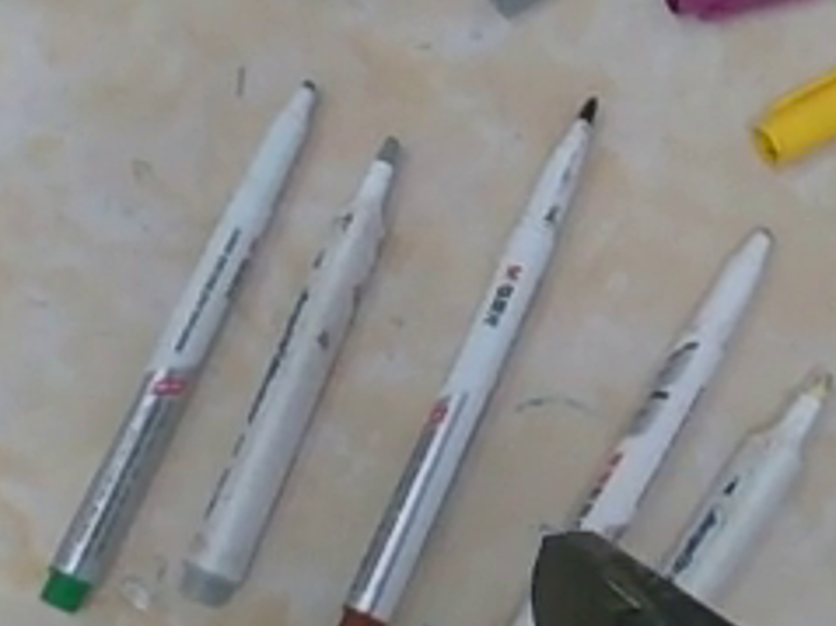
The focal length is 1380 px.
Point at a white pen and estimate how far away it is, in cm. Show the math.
Pixel: (309, 347)
Opposite edges: (201, 599), (397, 142)
Size in the image = sqrt((397 - 201)**2 + (599 - 142)**2) = 497 px
Physical size ~ 11.1 cm
Depth = focal length * physical size / size in the image = 1380 * 11.1 / 497 = 30.8 cm
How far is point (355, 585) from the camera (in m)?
0.29
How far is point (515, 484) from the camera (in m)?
0.30
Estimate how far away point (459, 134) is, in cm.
31.8
